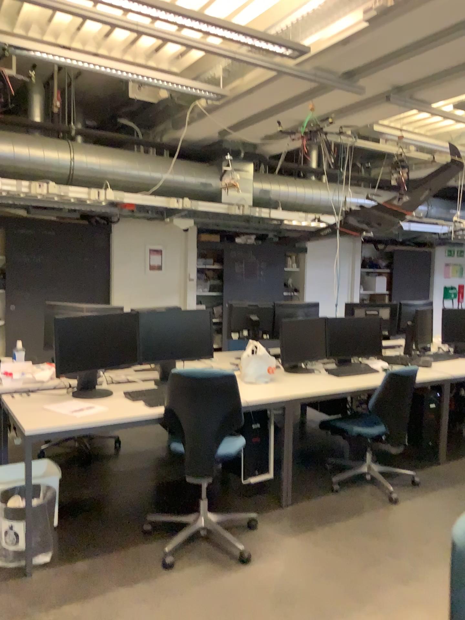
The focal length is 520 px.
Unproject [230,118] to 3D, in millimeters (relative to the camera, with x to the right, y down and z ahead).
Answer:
(-29, -1587, 4328)

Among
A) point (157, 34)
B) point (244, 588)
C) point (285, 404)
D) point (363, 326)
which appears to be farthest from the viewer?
point (363, 326)

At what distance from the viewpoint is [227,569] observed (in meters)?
2.61

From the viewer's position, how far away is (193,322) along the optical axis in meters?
3.62

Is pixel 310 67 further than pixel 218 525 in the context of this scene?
Yes

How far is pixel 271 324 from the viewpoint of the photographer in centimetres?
484

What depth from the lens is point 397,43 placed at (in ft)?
9.68

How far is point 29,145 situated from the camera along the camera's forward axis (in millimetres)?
4469

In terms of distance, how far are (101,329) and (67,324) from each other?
0.23m

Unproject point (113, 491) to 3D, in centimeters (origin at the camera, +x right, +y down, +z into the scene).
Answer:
(-81, 125, 351)

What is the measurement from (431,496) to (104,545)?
2.18m

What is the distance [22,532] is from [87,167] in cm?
314

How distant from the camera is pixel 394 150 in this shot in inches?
152

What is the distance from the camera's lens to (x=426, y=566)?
266cm

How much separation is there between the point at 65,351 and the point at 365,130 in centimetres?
291

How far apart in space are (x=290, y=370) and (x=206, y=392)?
1.63m

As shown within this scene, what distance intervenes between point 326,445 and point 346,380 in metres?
0.99

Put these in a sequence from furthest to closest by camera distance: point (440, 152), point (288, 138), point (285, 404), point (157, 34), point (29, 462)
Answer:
point (288, 138) > point (440, 152) > point (285, 404) > point (29, 462) > point (157, 34)

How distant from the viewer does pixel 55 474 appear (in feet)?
10.1

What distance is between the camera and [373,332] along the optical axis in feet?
14.9

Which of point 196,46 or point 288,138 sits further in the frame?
point 288,138

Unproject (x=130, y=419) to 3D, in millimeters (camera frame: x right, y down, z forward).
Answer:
(-546, 590, 2750)

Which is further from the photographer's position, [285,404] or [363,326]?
[363,326]
